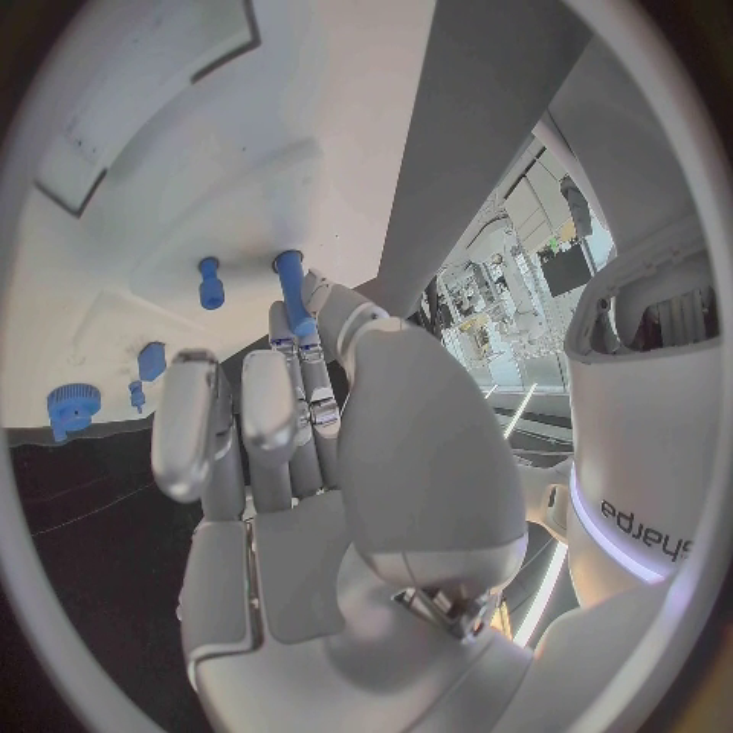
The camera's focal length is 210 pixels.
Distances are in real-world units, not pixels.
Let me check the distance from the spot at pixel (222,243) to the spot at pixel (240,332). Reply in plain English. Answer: About 11.3 cm apart.
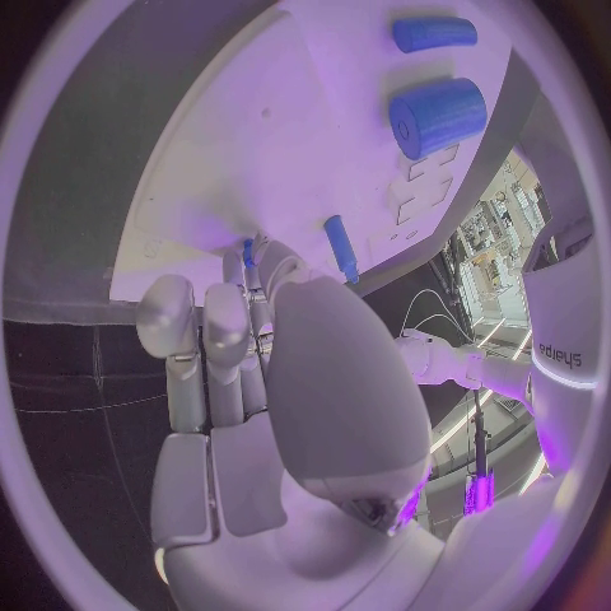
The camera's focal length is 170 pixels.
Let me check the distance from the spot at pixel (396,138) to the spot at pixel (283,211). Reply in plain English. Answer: About 9.5 cm apart.
